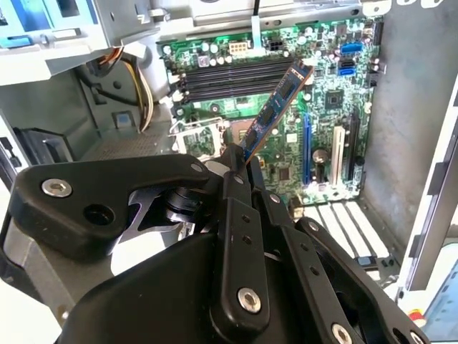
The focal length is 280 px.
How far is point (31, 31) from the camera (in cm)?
16.8
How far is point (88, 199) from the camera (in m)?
0.072
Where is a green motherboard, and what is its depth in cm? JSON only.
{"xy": [286, 150], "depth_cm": 38.1}
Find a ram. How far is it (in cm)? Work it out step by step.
Location: (275, 107)
Edges: (245, 151), (304, 64)
Apparent size = sqrt((304 - 245)**2 + (151 - 64)**2) = 105 px
True size ~ 5.3 cm
Distance = focal length * true size / apparent size = 280 * 5.3 / 105 = 14.1 cm
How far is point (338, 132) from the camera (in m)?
0.354
